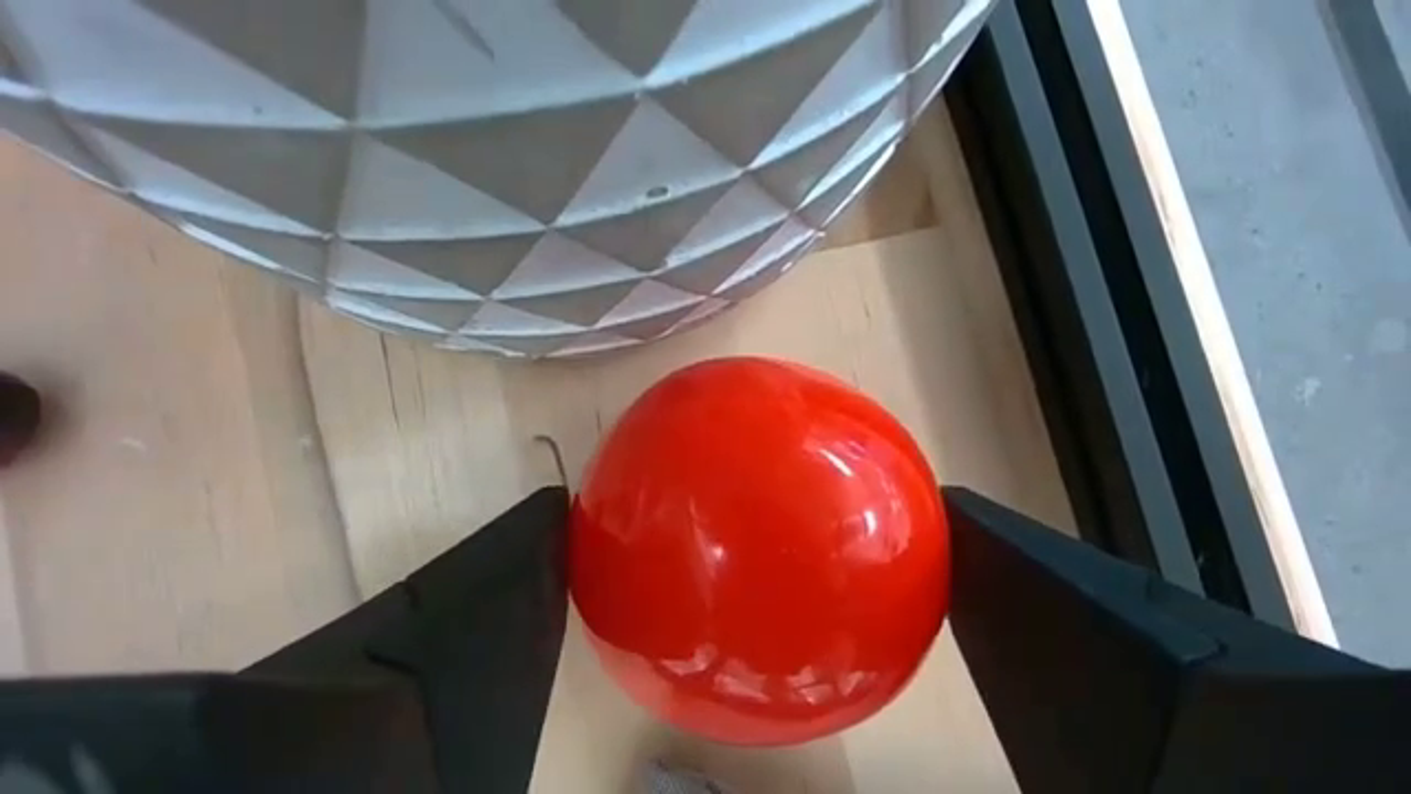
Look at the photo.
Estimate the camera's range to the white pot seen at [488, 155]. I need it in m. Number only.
0.049
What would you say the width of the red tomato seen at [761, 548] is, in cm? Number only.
4.9
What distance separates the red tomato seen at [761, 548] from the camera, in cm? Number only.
8.5
